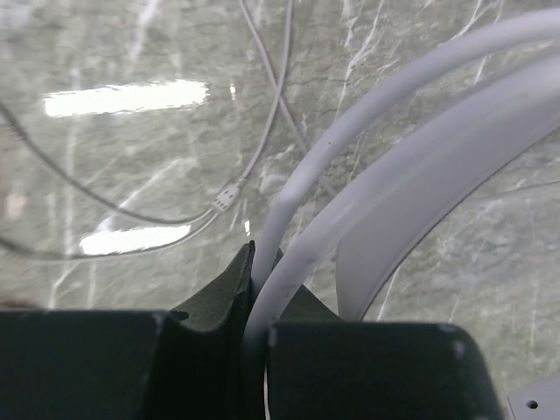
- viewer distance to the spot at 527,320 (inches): 14
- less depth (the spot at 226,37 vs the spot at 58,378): spot at 58,378
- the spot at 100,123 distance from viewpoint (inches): 10
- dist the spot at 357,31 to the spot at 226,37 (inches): 4
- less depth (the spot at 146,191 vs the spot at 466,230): spot at 146,191
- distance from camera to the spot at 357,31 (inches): 10
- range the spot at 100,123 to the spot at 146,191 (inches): 2
